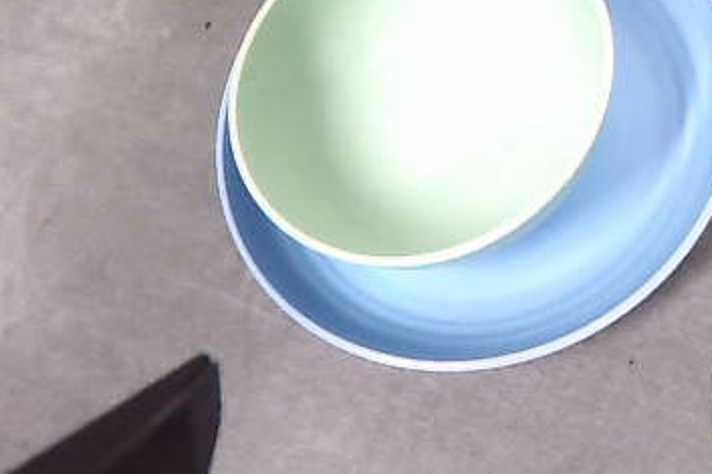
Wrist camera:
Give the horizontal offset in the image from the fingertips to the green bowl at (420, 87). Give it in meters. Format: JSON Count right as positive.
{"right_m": -0.019}
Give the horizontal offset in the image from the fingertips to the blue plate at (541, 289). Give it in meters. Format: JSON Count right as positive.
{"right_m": 0.027}
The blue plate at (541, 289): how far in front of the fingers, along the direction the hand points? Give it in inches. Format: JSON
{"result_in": 7.2}
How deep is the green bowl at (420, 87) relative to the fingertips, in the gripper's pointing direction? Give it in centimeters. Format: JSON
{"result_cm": 25.6}
